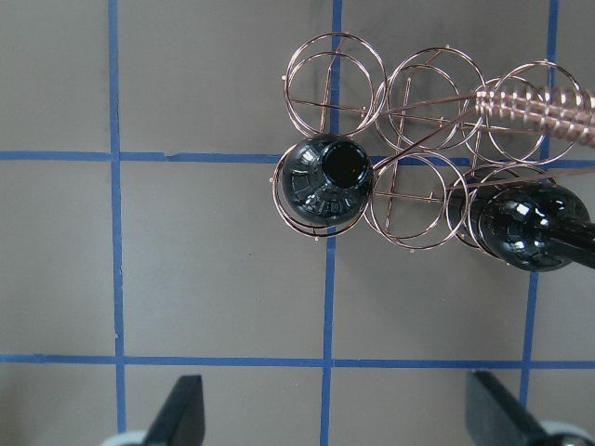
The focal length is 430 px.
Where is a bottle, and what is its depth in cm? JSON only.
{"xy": [327, 174], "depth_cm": 23.2}
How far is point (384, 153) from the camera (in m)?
0.483
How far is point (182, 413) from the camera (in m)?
0.120
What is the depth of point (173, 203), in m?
0.487
